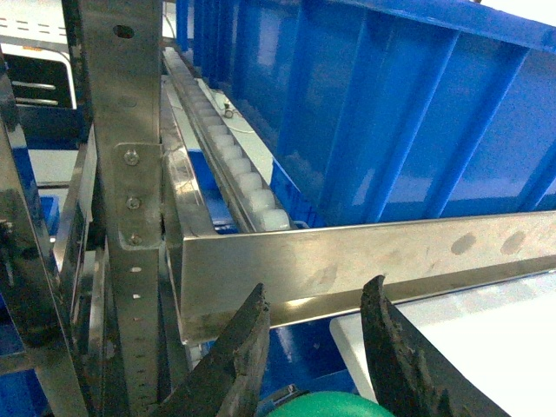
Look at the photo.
Give the depth of the steel rail near x=347, y=261 relative to the camera.
about 10.3 inches
Q: distance between the steel rail near x=347, y=261 and the spot at pixel x=367, y=132?
about 3.8 inches
Which of these is closer to the viewer: the spot at pixel x=543, y=226 or the spot at pixel x=380, y=210?
the spot at pixel x=380, y=210
Between the spot at pixel x=314, y=304 and the spot at pixel x=233, y=347, what's closest to the camera?
the spot at pixel x=233, y=347
which is nearer, the spot at pixel x=400, y=107 or the spot at pixel x=414, y=384
the spot at pixel x=414, y=384
Can you tell if the spot at pixel x=367, y=132 is more than 20 inches away from the camera? True or false?
false
If I drew a straight line from the spot at pixel x=414, y=384 to the spot at pixel x=233, y=347, how long would it be?
about 1.4 inches
